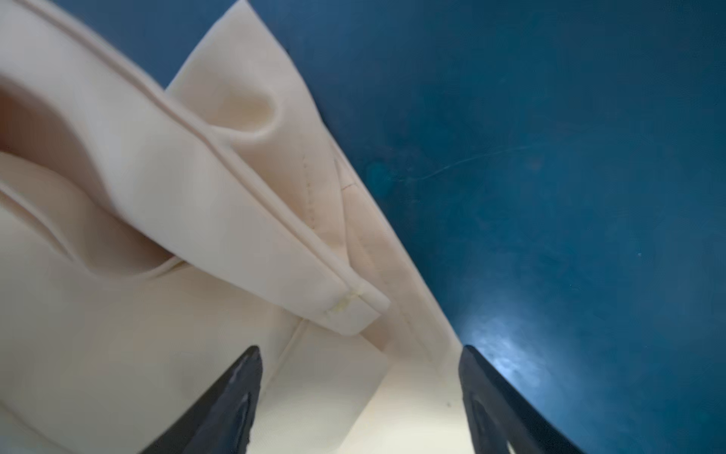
**Question:** How far is pixel (482,123) from where the picture was taken?
**Answer:** Approximately 11.3 centimeters.

**Question:** How far is pixel (565,26) from where the picture was taken?
**Answer:** Approximately 10.8 centimeters.

**Question:** How far is pixel (469,238) from where the picture was taken?
**Answer:** Approximately 11.4 centimeters.

**Question:** How far is pixel (555,91) from where the picture was taken?
**Answer:** Approximately 10.9 centimeters.

**Question:** How far is pixel (385,296) from where the picture was taken?
**Answer:** Approximately 11.3 centimeters.

**Question:** How far is pixel (523,176) from where the picture was taken?
**Answer:** Approximately 11.0 centimeters.

**Question:** I'd like the distance from the camera to pixel (466,205).
**Answer:** Estimated at 11.4 centimeters.

